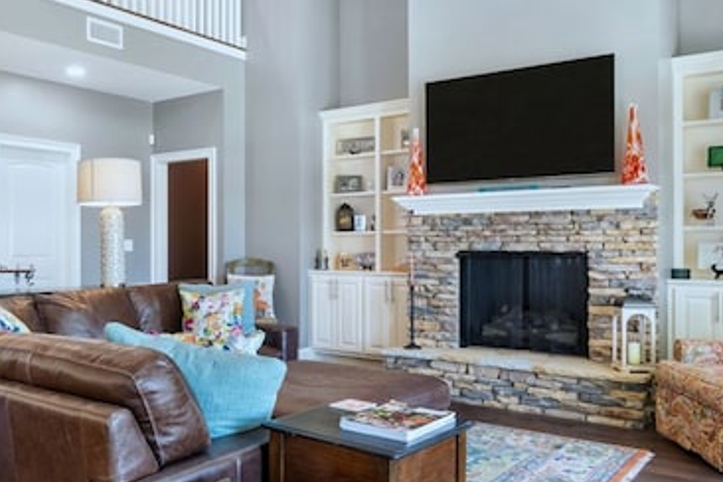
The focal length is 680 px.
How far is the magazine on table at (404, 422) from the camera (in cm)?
191.8
